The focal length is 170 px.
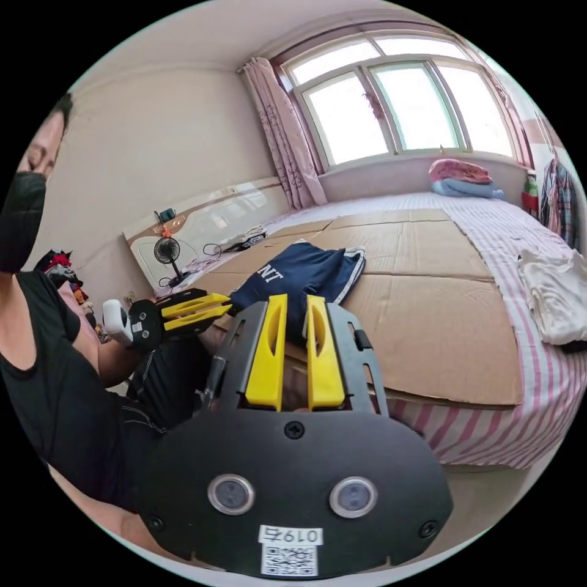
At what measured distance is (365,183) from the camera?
18.366 ft

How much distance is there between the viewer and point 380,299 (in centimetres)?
86.8

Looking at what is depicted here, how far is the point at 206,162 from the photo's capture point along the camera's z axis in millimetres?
4035

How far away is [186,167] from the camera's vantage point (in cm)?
363.6

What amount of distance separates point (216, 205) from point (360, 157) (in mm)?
6063

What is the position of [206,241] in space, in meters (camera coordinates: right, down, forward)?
(-2.525, -1.800, 4.368)

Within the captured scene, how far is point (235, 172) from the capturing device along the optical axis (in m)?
4.918

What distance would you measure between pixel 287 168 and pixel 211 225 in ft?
14.524

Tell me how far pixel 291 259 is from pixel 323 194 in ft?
22.244

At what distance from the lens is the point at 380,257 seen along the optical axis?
47.76 inches

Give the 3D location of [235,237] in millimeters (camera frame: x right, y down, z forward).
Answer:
(-1331, -1523, 3603)

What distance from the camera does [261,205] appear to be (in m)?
5.876

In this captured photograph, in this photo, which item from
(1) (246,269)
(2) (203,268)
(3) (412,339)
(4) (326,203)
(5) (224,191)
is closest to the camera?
(3) (412,339)

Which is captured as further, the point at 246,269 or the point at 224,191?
the point at 224,191

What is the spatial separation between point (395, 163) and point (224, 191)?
6390 mm

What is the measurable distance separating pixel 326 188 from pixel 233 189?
3.963m

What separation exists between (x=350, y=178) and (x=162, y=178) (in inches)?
268.19

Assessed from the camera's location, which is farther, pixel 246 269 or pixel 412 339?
pixel 246 269

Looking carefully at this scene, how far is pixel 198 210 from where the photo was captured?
4.153 meters

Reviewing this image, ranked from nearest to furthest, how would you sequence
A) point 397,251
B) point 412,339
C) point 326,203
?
point 412,339, point 397,251, point 326,203

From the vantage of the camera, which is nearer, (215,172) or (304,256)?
(304,256)

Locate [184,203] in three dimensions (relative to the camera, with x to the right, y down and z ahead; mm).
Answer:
(-3146, -2891, 3848)

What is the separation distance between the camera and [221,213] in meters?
4.693
